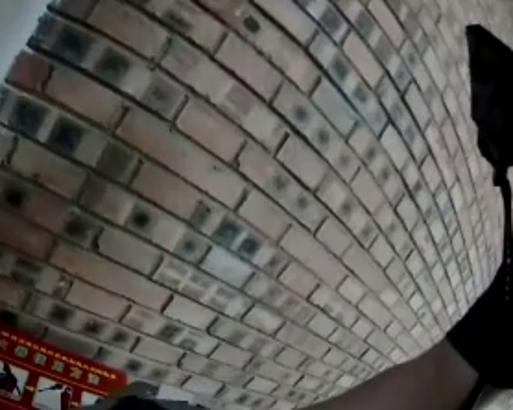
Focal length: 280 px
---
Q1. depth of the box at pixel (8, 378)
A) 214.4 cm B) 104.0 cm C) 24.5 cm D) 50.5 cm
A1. C

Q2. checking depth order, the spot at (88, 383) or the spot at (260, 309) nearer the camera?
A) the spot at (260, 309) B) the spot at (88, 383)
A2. B

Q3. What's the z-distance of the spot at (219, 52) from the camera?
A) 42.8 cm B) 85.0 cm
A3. A

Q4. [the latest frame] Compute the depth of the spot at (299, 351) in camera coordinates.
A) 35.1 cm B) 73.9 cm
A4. B

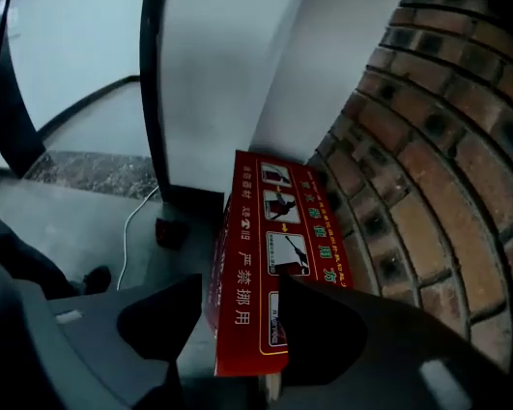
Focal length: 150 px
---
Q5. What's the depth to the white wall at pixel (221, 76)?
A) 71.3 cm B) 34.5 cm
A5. B

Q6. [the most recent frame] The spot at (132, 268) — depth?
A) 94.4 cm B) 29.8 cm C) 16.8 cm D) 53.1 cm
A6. D

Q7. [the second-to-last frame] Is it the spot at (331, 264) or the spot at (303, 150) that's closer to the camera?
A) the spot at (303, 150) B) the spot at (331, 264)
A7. A

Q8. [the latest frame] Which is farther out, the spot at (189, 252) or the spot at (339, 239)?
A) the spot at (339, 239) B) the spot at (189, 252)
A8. B

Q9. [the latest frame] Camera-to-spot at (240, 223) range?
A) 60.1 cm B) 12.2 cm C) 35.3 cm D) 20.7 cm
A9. D

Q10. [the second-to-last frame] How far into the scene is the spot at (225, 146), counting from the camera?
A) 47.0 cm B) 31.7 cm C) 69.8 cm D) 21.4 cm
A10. A

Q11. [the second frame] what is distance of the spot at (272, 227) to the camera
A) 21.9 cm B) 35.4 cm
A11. A

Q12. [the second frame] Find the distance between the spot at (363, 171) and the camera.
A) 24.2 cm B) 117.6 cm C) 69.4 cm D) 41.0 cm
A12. A

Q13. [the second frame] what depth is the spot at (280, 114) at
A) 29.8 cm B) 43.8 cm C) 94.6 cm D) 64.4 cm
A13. A

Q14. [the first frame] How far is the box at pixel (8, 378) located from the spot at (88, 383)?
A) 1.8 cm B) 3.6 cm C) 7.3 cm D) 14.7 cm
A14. D

